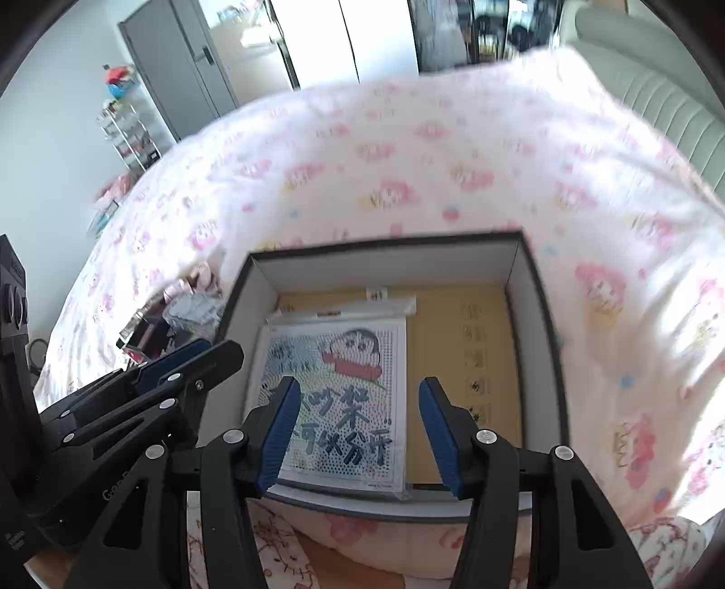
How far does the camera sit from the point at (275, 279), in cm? 37.2
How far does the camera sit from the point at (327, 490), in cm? 23.6
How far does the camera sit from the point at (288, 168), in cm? 57.7
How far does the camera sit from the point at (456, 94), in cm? 67.5
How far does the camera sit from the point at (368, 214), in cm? 45.2
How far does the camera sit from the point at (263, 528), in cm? 23.0
